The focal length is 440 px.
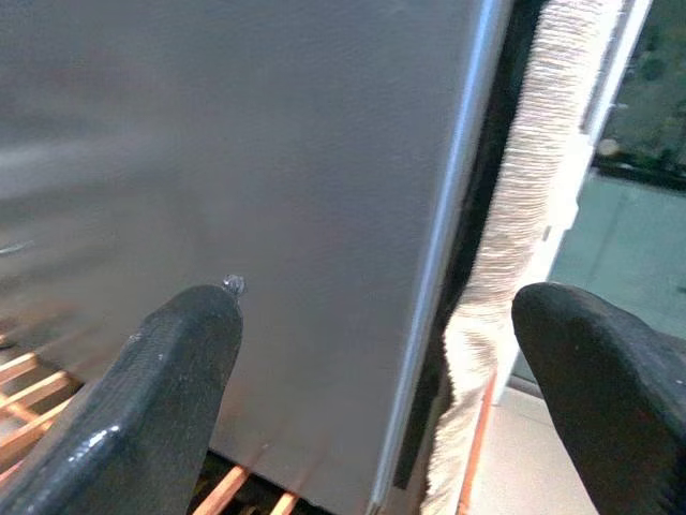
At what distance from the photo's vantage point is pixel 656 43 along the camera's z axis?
3.370 feet

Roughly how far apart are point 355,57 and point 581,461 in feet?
0.398

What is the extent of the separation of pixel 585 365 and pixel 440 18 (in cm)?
10.0

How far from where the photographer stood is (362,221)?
0.153 metres

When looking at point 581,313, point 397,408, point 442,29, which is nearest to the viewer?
point 581,313

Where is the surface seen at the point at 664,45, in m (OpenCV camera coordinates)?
(0.737, -0.517, 1.026)

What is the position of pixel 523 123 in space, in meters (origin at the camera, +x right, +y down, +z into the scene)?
(0.053, -0.043, 0.135)

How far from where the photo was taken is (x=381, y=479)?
205 millimetres

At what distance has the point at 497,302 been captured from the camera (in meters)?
0.168

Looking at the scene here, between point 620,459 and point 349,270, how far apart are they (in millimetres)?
109

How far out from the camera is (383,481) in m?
0.205

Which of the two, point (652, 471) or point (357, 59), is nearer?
point (652, 471)

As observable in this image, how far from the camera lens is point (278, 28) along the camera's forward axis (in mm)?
138

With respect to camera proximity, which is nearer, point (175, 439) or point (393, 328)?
point (175, 439)

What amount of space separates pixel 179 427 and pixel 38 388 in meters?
0.289

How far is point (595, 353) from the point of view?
0.072 m

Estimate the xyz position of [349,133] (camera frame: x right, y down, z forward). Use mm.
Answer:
(-1, -42, 143)

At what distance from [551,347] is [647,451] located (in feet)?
0.092

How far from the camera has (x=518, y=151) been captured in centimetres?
13.8

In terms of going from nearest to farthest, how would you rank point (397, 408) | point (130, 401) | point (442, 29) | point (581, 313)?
1. point (130, 401)
2. point (581, 313)
3. point (442, 29)
4. point (397, 408)

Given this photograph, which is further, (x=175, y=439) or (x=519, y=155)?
(x=519, y=155)

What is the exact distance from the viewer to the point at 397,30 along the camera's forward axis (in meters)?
0.127

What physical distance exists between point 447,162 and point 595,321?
7.3 centimetres
